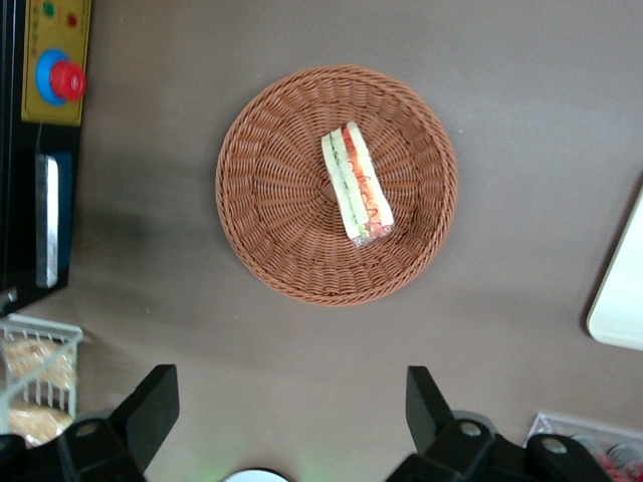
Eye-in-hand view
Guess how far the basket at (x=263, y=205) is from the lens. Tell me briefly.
Its depth is about 20.7 in.

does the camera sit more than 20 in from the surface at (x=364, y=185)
no

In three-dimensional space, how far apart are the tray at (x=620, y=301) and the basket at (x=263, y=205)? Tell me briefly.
Approximately 20.4 in.

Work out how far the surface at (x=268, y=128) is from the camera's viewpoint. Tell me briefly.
Somewhere near 19.4 in.

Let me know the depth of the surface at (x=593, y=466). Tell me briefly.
Its depth is about 3.5 in.

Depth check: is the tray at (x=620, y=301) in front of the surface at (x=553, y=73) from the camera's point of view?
no

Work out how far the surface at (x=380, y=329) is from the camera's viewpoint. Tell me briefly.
Looks like 22.9 in.

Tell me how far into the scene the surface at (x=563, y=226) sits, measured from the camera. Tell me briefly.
The depth is 20.7 in.

